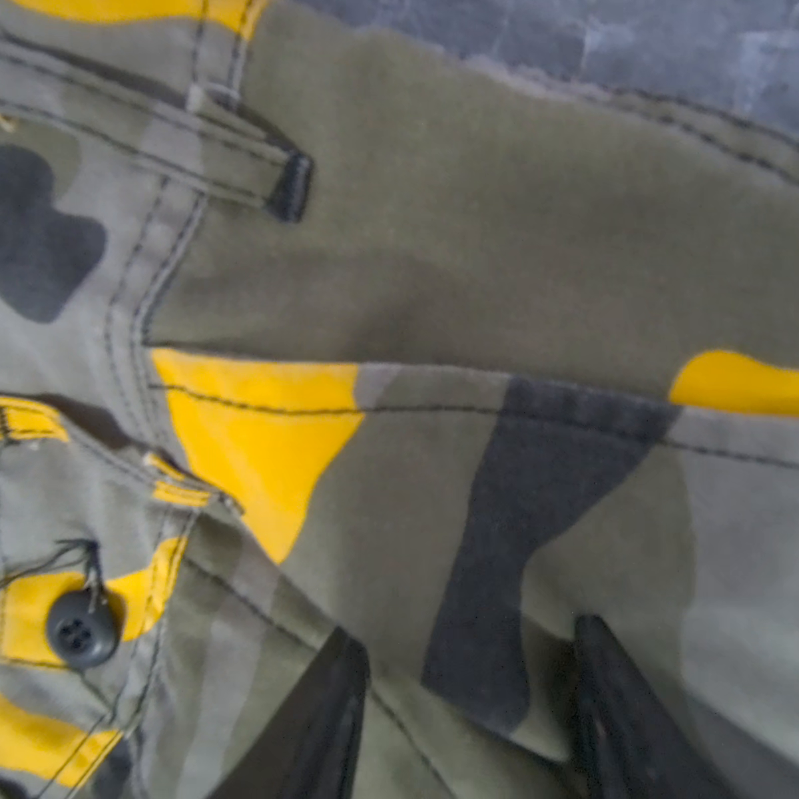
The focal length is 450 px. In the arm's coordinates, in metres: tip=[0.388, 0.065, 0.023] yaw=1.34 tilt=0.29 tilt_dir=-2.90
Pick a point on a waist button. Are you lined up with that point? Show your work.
Waist button: at (81, 634)
Going straight down, the gripper lands at: (454, 653)
Gap right in the image ≈ -0.099 m
Gap up in the image ≈ -0.011 m, ignoring height (the point only appears above the landing spot because of the viewpoint)
Image right, in the arm's axes = (cos(yaw), sin(yaw)) = (cos(1.34), sin(1.34)) = (0.229, 0.973)
Image up, in the arm's axes = (-sin(yaw), cos(yaw)) = (-0.973, 0.229)
Move = gap right * image right + gap up * image up = -0.099 * (0.229, 0.973) + (-0.011) * (-0.973, 0.229) = (-0.012, -0.099) m
New position = tip + move = (0.388, 0.065) + (-0.012, -0.099) = (0.376, -0.034) m
Length of the move = sqrt((-0.012)^2 + (-0.099)^2) = 0.100 m
Lined up (within 0.02 m)? 0.100 >= 0.02, so no
